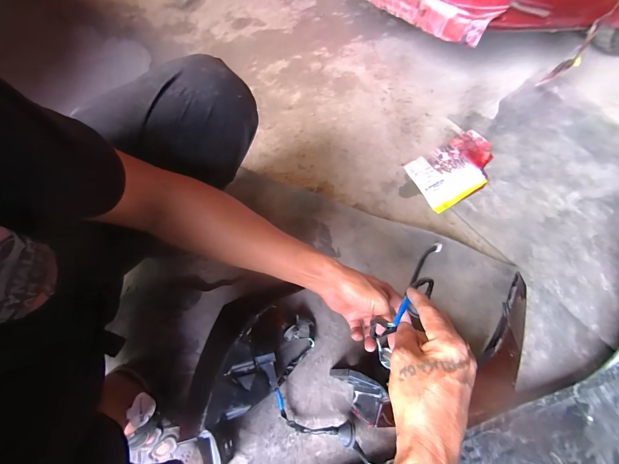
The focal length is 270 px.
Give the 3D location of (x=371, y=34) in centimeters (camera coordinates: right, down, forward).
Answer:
(19.7, -63.3, 86.6)

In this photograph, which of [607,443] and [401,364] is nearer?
[401,364]

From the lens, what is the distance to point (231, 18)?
2.905 ft

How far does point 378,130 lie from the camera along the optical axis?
728 mm

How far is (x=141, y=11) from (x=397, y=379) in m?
1.293

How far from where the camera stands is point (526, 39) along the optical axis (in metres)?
0.818

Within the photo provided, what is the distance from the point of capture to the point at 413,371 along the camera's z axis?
241 mm

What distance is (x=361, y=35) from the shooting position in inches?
33.89

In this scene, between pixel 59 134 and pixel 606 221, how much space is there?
93.4 cm

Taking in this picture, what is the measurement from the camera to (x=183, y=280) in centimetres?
59.4

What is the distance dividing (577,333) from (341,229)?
0.509m

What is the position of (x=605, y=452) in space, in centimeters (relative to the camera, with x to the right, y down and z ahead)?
(50.6, 37.8, 46.3)

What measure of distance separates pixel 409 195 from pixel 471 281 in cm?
23.2

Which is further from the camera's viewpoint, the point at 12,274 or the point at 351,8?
the point at 351,8

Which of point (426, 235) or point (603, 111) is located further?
point (603, 111)

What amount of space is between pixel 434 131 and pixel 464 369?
65.6 centimetres

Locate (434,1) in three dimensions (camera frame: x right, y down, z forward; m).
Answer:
(0.284, -0.525, 0.617)

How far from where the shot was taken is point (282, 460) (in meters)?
0.480

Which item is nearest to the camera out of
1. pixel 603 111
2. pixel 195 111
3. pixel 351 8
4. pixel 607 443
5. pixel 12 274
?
pixel 12 274

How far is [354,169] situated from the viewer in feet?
2.242

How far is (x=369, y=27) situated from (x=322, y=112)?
0.386 meters

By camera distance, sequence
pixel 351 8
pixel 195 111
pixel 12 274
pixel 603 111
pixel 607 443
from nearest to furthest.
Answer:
pixel 12 274
pixel 195 111
pixel 607 443
pixel 603 111
pixel 351 8

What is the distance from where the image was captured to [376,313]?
0.362 m
